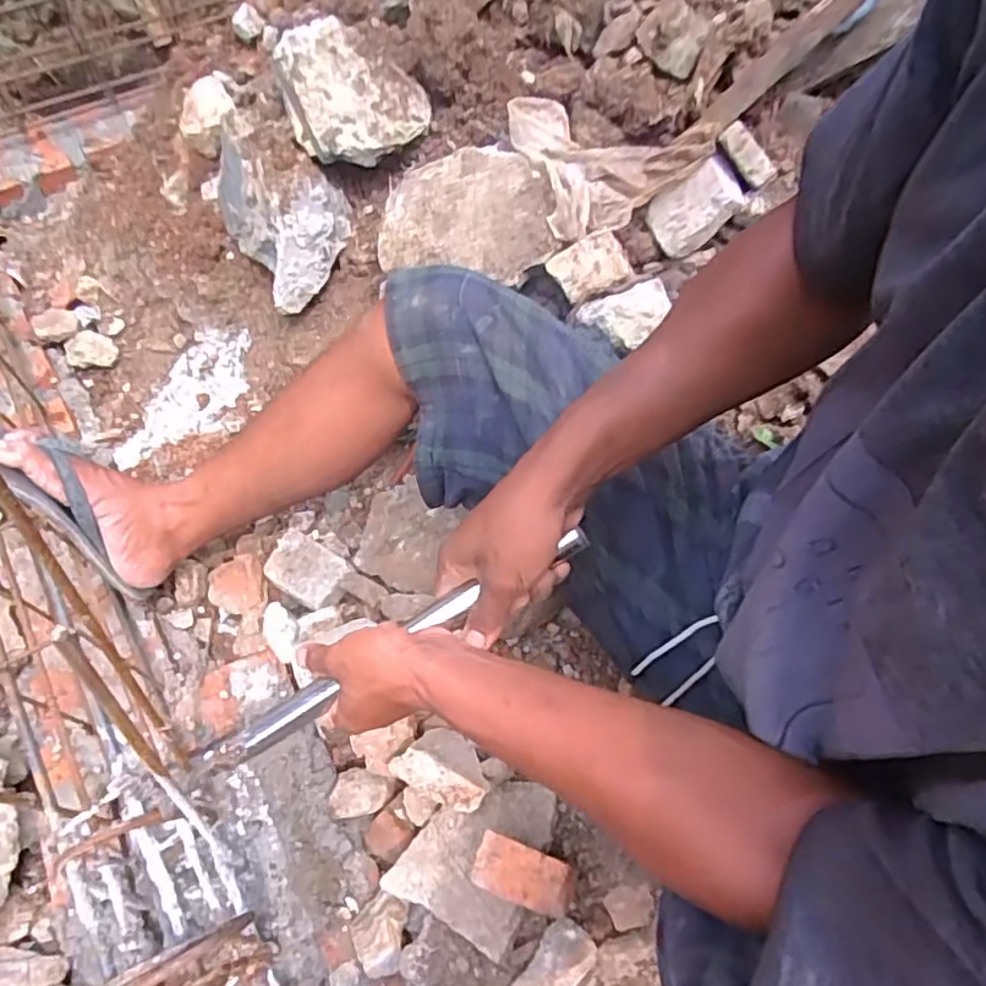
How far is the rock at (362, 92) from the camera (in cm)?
84.7
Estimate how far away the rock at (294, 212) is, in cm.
90.4
